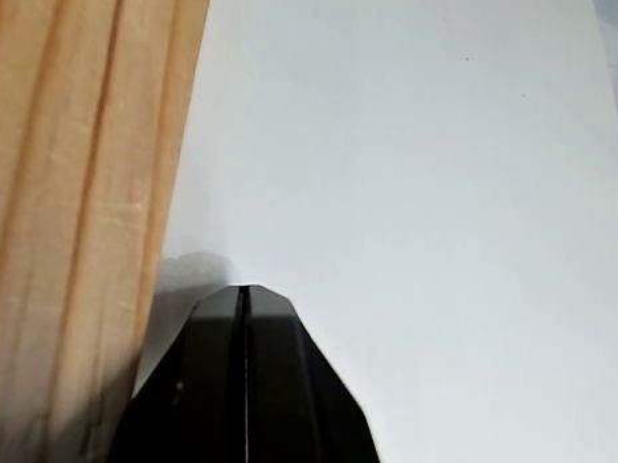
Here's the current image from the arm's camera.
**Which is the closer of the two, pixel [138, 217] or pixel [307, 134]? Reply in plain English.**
Of pixel [307, 134] and pixel [138, 217], the one nearer the lens is pixel [138, 217].

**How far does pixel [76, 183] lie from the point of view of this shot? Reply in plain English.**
Pixel [76, 183] lies at roughly 6.8 cm from the camera.

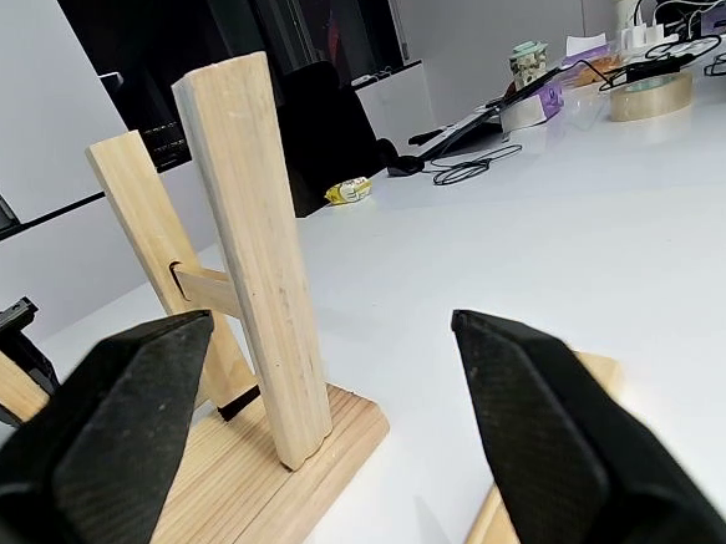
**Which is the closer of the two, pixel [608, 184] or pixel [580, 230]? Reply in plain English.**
Of pixel [580, 230] and pixel [608, 184], the one nearer the lens is pixel [580, 230].

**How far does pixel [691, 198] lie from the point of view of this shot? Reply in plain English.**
Pixel [691, 198] lies at roughly 40.0 cm from the camera.

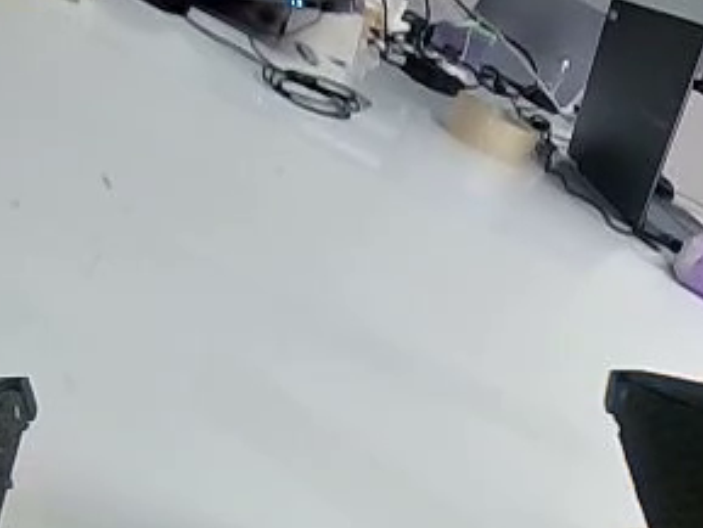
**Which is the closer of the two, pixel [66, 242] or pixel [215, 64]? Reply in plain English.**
Of pixel [215, 64] and pixel [66, 242], the one nearer the lens is pixel [66, 242].

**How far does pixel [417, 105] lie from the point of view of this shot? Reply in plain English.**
Pixel [417, 105] lies at roughly 99.4 cm from the camera.

